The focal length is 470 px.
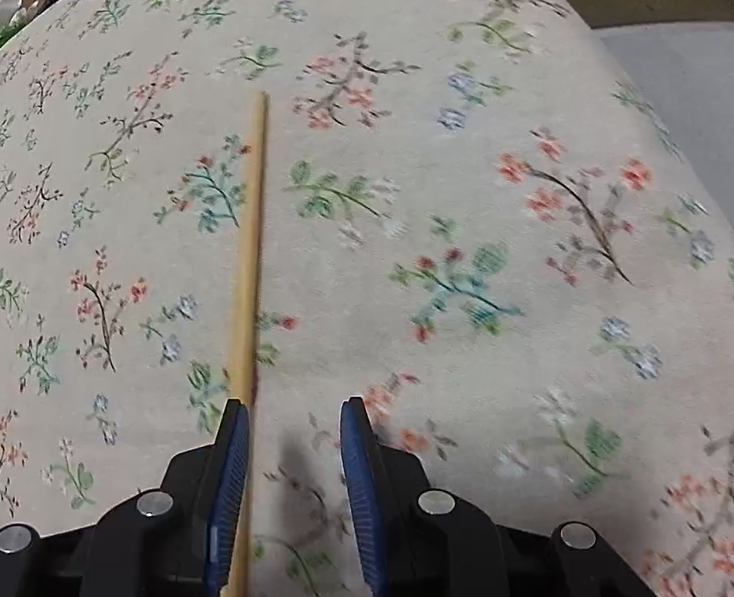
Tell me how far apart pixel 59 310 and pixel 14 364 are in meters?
0.046

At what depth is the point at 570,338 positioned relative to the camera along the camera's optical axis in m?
0.136

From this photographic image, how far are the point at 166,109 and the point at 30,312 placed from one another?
13.3cm

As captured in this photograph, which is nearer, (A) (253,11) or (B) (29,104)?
(A) (253,11)

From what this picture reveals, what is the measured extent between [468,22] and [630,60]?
48.1cm

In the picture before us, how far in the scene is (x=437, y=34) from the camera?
0.182 m

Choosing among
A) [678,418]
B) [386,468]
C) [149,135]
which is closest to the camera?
[386,468]

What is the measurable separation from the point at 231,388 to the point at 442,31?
0.172 m

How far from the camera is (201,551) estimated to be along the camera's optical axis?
0.067 metres

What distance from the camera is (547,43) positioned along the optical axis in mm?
165

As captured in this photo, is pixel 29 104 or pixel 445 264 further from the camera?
pixel 29 104

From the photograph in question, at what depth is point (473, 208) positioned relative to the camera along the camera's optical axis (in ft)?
0.516

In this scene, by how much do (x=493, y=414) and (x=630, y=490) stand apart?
0.051 m

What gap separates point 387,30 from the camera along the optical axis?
0.621 ft

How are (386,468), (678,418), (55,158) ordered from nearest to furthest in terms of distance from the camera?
(386,468), (678,418), (55,158)

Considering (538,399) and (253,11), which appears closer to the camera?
(538,399)

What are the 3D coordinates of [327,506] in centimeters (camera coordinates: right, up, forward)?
(-1.1, -6.7, 14.1)

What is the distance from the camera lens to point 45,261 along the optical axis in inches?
8.32

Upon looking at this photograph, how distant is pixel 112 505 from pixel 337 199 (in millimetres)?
155

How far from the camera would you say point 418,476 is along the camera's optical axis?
0.303 ft

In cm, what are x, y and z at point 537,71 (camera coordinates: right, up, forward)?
(7.1, 8.9, 16.3)

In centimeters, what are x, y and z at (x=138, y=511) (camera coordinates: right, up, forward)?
(-3.9, -3.8, 7.0)

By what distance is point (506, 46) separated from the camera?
170 mm
